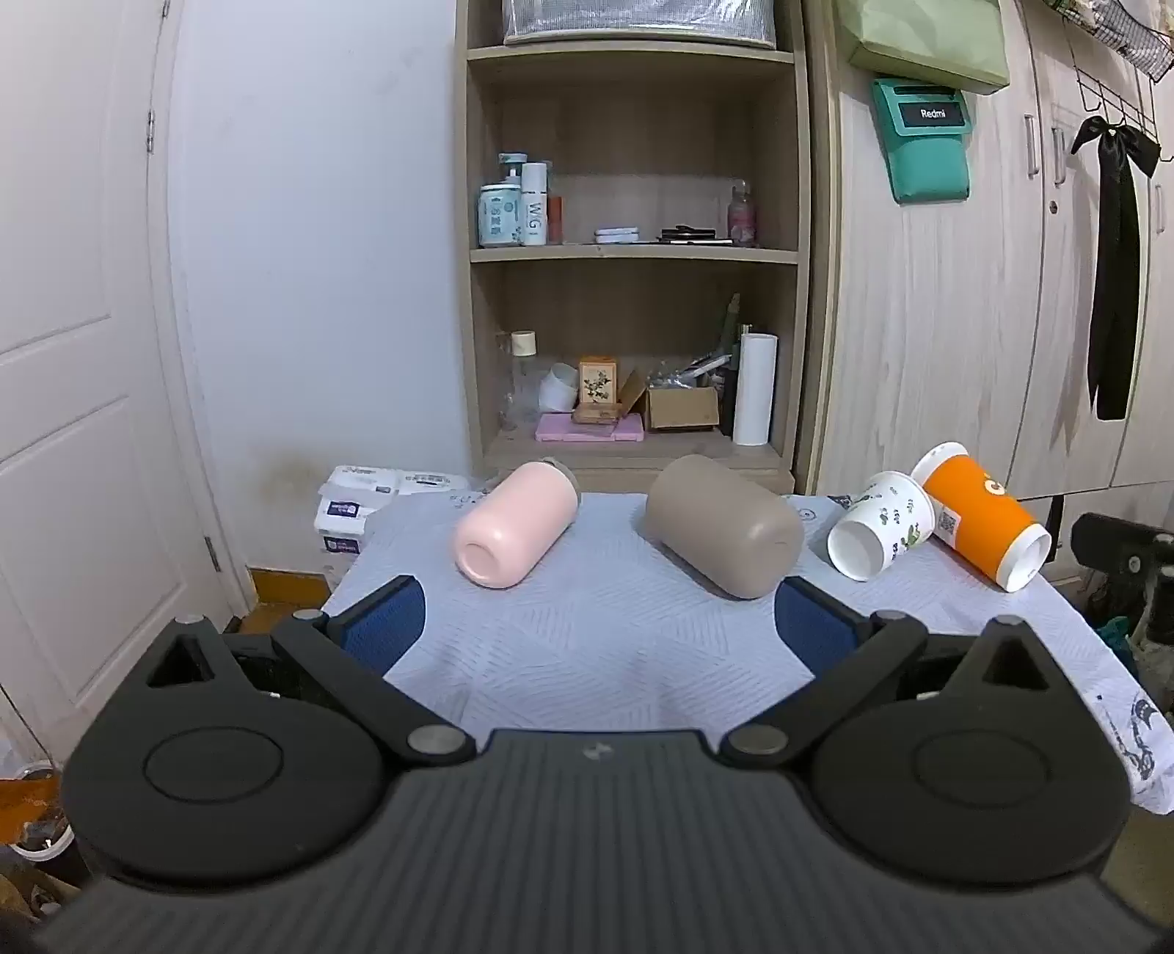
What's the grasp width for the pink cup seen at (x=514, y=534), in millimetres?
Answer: 61 millimetres
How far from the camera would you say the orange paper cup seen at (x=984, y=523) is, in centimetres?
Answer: 36.0 centimetres
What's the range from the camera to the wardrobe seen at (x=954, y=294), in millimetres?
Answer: 635 millimetres
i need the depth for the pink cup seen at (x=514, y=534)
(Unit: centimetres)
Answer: 36.9 centimetres
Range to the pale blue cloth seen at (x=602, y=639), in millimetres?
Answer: 333 millimetres
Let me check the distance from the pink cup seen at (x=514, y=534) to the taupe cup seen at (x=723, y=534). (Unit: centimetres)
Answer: 14.1 centimetres
